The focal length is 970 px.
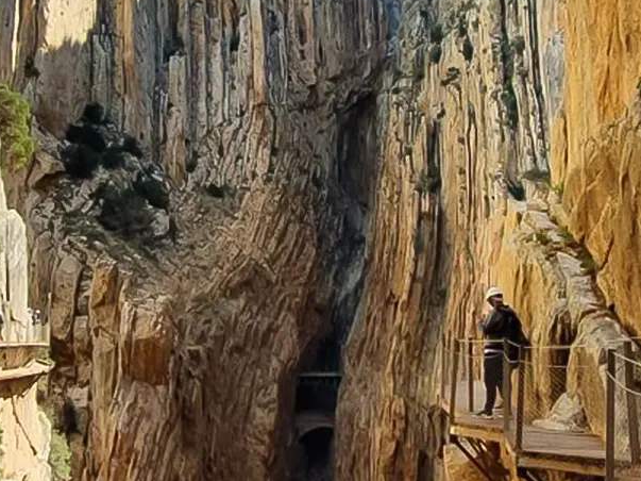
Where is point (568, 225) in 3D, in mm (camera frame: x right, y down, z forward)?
(3685, -230, 14388)

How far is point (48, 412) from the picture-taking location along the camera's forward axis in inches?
1289

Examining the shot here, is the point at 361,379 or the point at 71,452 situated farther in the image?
the point at 361,379

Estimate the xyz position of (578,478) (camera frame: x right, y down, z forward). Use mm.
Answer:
(2582, 2372, 9671)

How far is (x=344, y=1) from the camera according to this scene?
51660mm

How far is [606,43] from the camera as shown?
547 inches

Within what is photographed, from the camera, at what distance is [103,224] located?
40.3 m

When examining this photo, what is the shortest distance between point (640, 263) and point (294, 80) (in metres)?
40.1

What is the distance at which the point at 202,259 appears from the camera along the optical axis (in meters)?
42.6

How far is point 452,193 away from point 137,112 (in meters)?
15.8

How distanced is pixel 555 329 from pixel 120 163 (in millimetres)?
32618

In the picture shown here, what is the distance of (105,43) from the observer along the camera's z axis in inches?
1760

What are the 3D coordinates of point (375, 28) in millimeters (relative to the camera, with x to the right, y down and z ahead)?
(2959, -11318, 51815)

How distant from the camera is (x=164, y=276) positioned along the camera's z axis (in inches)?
1577

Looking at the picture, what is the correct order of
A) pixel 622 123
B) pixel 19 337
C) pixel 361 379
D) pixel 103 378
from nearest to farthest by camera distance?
pixel 622 123 → pixel 19 337 → pixel 103 378 → pixel 361 379

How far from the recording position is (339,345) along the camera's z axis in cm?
4876

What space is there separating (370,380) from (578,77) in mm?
26240

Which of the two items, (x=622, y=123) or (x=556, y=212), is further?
(x=556, y=212)

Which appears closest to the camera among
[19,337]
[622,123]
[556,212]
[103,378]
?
[622,123]

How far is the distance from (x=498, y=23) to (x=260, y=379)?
58.6ft

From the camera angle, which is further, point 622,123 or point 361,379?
point 361,379

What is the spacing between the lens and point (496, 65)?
35.7 metres

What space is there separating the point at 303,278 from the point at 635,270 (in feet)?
115
